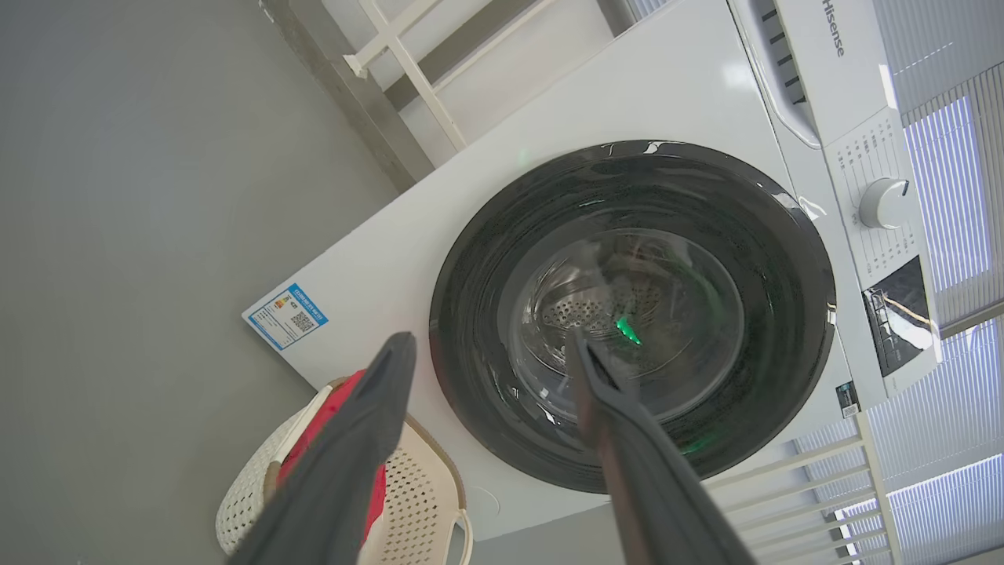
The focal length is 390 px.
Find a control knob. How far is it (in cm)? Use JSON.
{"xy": [882, 202], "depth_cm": 37.9}
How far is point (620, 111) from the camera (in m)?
0.367
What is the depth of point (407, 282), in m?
0.472
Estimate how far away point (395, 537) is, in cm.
55.7
